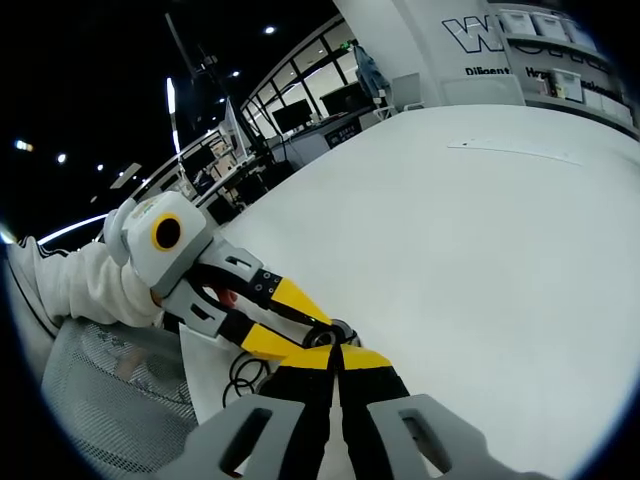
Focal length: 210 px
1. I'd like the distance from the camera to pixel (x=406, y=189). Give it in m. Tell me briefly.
The camera is separated from pixel (x=406, y=189) by 0.284 metres.
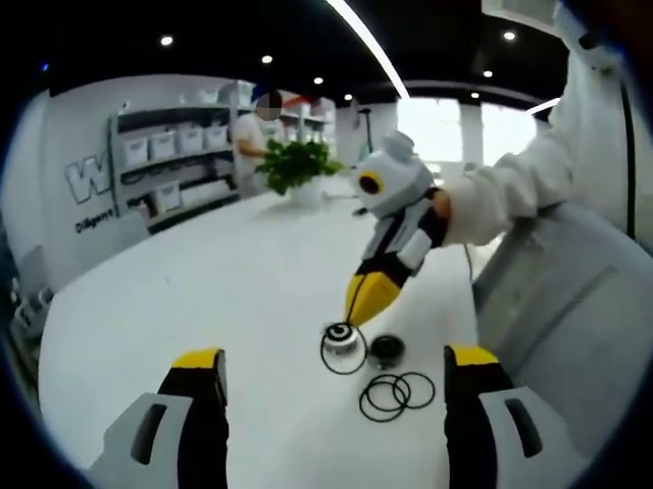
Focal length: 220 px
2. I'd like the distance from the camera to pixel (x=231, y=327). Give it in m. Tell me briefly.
The camera is separated from pixel (x=231, y=327) by 0.268 metres.
